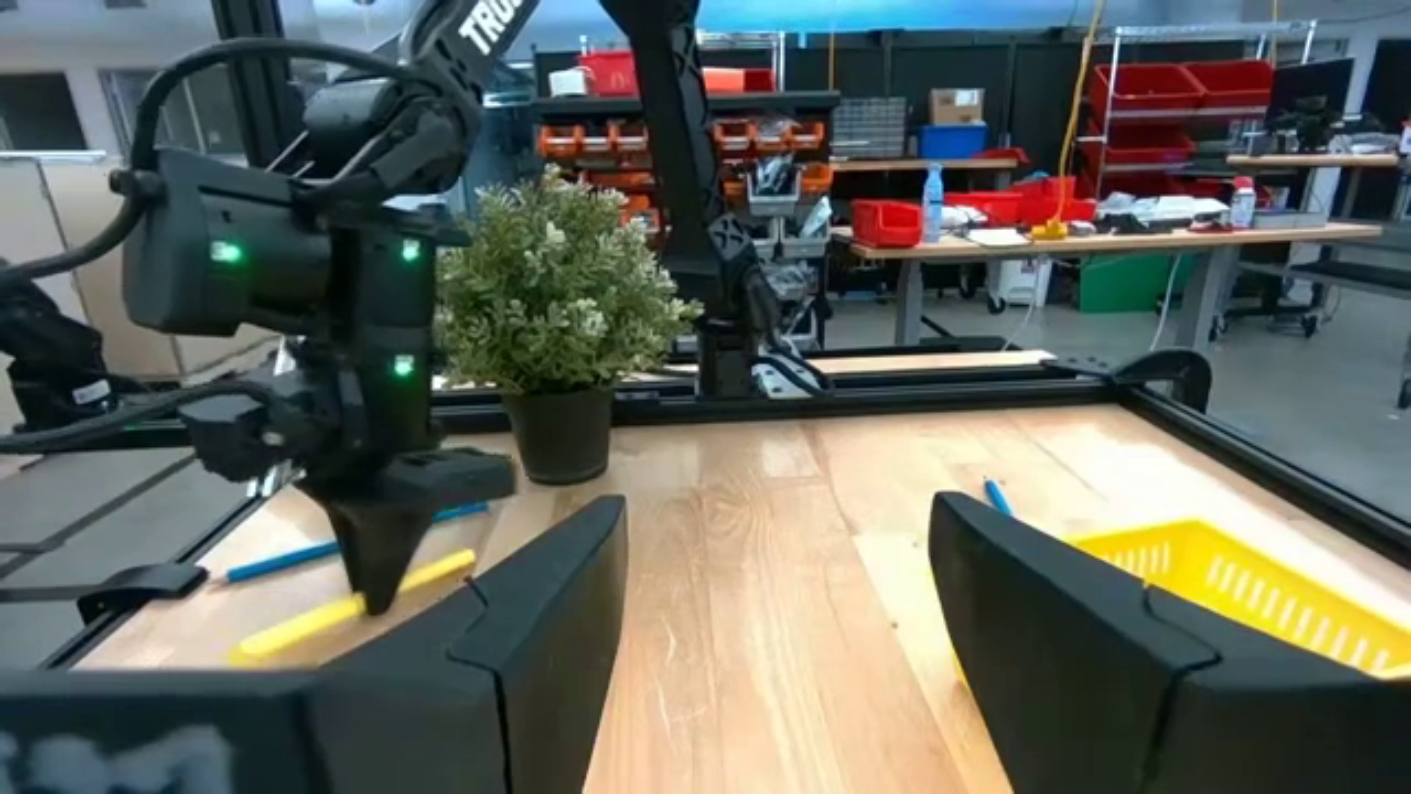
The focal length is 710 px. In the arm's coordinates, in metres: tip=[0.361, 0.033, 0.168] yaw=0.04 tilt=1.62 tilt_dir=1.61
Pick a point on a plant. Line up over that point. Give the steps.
Plant: at (561, 316)
Where the gripper would land: below the picture
Offset right in the picture ≈ -0.107 m
Offset up in the picture ≈ 0.347 m
Picture right, in the arm's axes = (cos(yaw), sin(yaw)) = (cos(0.04), sin(0.04)) = (0.999, 0.040)
Picture up, in the arm's axes = (-sin(yaw), cos(yaw)) = (-0.040, 0.999)
Move = offset right * picture right + offset up * picture up = -0.107 * (0.999, 0.040) + 0.347 * (-0.040, 0.999) = (-0.121, 0.342) m
Target = tip + move = (0.361, 0.033) + (-0.121, 0.342) = (0.240, 0.375) m
Length of the move = sqrt((-0.121)^2 + 0.342^2) = 0.363 m
Already lined up (within 0.02 m)? 0.363 >= 0.02, so no
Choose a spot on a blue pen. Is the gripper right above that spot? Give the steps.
Blue pen: at (993, 484)
Where the gripper would land: below the picture
Offset right in the picture ≈ 0.184 m
Offset up in the picture ≈ 0.367 m
Picture right, in the arm's axes = (cos(yaw), sin(yaw)) = (cos(0.04), sin(0.04)) = (0.999, 0.040)
Picture up, in the arm's axes = (-sin(yaw), cos(yaw)) = (-0.040, 0.999)
Move = offset right * picture right + offset up * picture up = 0.184 * (0.999, 0.040) + 0.367 * (-0.040, 0.999) = (0.169, 0.374) m
Target = tip + move = (0.361, 0.033) + (0.169, 0.374) = (0.530, 0.407) m
Length of the move = sqrt(0.169^2 + 0.374^2) = 0.410 m
Lined up (within 0.02 m)? 0.410 >= 0.02, so no
